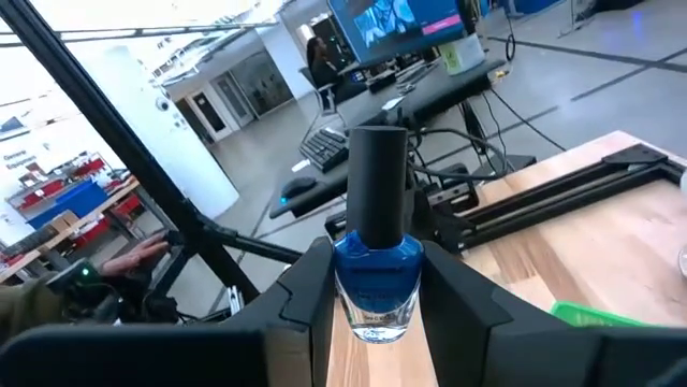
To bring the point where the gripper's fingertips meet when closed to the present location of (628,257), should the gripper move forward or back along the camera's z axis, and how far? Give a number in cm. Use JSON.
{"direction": "forward", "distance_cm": 33.0}

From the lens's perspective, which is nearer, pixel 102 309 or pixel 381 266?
pixel 381 266

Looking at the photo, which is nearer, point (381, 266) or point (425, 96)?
point (381, 266)

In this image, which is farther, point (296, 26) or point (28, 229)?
point (296, 26)

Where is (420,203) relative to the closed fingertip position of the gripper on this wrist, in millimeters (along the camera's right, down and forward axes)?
(79, -9, 290)

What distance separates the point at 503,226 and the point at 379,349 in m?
0.29

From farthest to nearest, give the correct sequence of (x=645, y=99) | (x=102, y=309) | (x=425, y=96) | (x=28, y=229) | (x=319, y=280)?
(x=28, y=229) → (x=645, y=99) → (x=425, y=96) → (x=102, y=309) → (x=319, y=280)

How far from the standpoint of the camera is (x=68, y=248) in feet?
11.23

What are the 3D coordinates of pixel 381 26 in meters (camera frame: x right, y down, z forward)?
(0.117, -0.500, 1.029)

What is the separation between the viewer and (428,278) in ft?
0.29

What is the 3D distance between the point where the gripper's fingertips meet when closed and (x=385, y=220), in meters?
0.02

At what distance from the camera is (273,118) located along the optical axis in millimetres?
5363

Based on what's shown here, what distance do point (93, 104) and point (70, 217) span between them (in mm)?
3696

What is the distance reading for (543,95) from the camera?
284.6 centimetres

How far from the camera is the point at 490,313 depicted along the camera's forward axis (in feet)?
0.20

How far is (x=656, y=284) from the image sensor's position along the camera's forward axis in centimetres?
39.5

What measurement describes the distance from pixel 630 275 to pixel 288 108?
535.4 centimetres

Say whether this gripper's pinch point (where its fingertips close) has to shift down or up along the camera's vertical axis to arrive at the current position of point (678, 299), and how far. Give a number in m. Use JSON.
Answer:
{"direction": "down", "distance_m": 0.093}

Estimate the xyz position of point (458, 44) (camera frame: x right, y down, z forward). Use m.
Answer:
(0.309, -0.399, 0.919)

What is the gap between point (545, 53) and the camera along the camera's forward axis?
3.62 m

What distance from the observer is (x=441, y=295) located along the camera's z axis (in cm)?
8.0

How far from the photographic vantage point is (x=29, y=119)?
11.577 feet

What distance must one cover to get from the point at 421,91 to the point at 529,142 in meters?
1.66

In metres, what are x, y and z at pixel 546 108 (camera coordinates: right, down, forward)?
(1.555, -0.662, 2.628)

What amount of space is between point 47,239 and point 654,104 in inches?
191.87

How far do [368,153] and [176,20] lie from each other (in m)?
5.85

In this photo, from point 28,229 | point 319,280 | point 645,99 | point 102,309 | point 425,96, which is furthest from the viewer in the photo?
point 28,229
